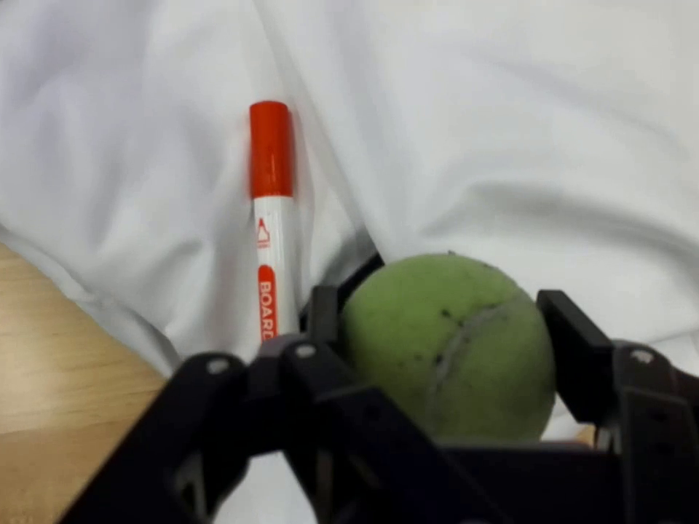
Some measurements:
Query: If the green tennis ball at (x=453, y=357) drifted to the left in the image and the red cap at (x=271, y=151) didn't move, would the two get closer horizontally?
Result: Yes
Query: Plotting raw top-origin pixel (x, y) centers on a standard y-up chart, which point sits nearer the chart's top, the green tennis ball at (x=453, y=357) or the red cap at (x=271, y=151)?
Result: The green tennis ball
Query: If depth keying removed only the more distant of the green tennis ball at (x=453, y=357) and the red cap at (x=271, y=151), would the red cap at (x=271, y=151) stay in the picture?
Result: No
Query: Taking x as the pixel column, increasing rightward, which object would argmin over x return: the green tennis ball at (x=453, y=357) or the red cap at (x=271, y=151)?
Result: The red cap
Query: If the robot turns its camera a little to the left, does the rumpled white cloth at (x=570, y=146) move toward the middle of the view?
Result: No
